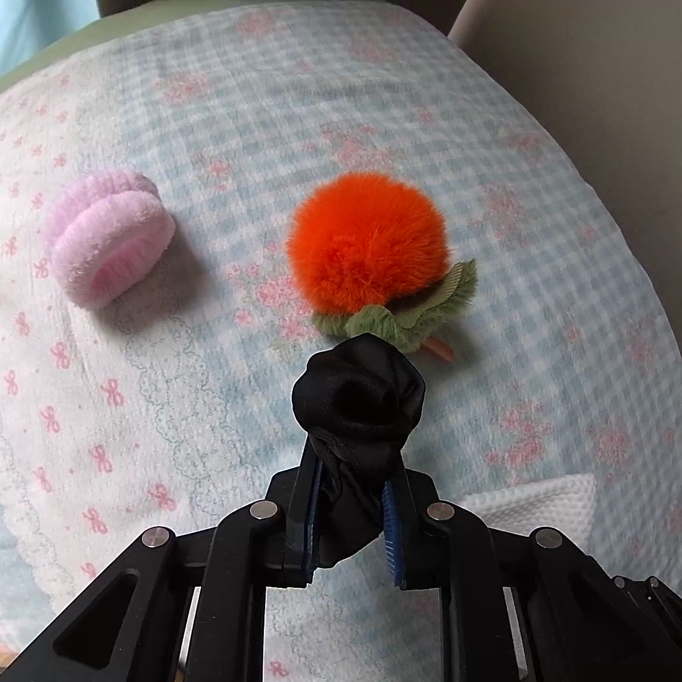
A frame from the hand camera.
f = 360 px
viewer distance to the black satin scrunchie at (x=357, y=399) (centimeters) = 9.4
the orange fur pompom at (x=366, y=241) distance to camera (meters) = 0.136
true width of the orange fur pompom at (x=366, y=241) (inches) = 2.8
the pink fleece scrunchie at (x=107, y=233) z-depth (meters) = 0.124
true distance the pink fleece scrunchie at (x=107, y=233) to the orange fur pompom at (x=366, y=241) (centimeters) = 11.6
